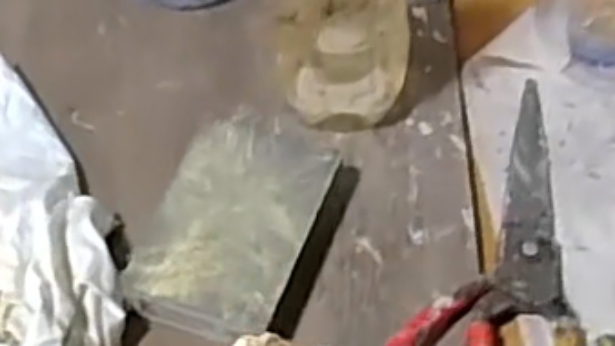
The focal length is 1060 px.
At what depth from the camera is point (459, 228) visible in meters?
0.483

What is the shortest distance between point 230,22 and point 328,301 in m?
0.173

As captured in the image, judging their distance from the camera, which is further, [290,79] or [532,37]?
[532,37]

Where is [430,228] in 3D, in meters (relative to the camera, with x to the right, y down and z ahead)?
(0.056, 0.026, 0.486)

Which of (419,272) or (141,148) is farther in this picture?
(141,148)

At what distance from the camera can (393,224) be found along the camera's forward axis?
1.607 ft

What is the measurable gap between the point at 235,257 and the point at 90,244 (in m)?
0.063

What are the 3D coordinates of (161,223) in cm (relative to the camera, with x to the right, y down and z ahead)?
(-6.4, 2.2, 46.2)

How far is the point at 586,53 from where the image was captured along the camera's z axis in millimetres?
543

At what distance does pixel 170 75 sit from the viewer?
546 millimetres

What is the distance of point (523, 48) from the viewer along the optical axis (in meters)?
0.560

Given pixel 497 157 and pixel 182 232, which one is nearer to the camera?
pixel 182 232

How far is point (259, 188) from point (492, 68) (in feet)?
0.505

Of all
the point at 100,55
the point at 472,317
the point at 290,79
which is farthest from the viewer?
the point at 100,55

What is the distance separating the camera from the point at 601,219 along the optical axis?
49.9 cm

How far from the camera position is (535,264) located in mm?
468

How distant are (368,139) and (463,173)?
0.159 ft

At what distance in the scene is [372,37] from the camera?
0.468m

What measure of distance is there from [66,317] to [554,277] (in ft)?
0.691

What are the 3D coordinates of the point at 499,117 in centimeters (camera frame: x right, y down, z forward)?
(9.4, -2.7, 52.7)

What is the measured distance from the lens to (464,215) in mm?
488

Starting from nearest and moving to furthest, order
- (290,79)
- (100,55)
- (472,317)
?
1. (472,317)
2. (290,79)
3. (100,55)

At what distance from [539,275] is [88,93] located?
0.786 feet
